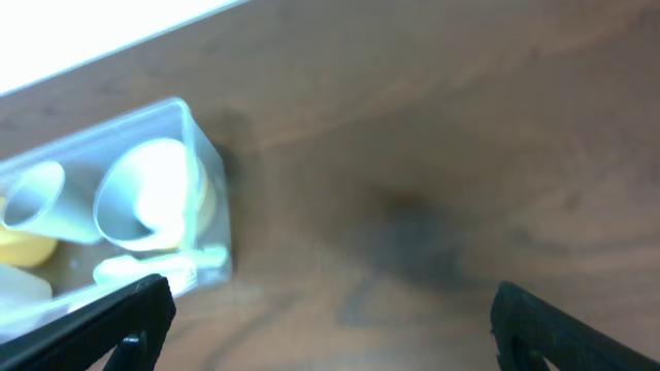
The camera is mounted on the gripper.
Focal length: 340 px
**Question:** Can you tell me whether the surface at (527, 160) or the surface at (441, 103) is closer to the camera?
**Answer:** The surface at (527, 160).

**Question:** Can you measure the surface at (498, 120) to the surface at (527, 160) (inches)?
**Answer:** 2.2 in.

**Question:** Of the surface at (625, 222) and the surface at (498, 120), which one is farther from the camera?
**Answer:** The surface at (498, 120).

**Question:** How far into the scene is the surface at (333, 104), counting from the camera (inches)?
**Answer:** 16.7 in.

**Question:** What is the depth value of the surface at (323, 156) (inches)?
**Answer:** 15.4 in.

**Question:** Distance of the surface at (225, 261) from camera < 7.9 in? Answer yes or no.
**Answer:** No.

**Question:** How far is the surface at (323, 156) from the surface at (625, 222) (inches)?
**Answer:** 11.3 in.

